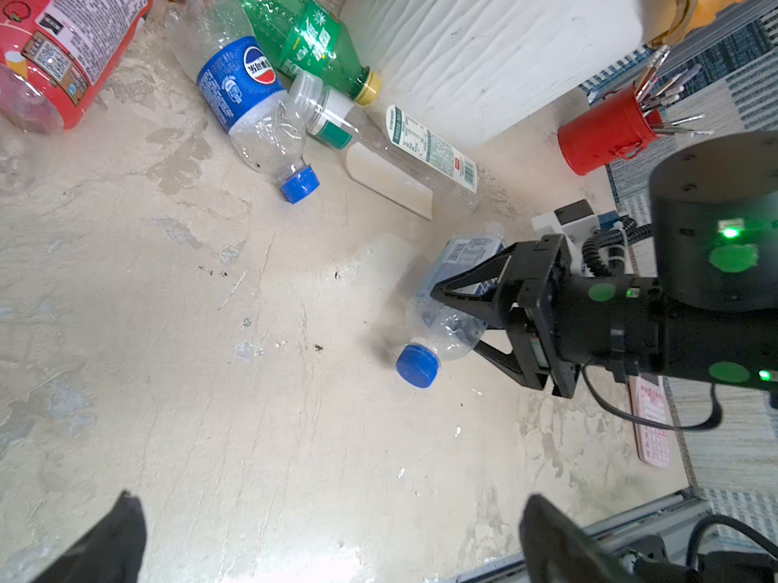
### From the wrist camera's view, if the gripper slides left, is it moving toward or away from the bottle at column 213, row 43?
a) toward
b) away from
a

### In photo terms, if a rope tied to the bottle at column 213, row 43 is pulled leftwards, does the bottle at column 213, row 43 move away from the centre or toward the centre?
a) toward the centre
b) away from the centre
b

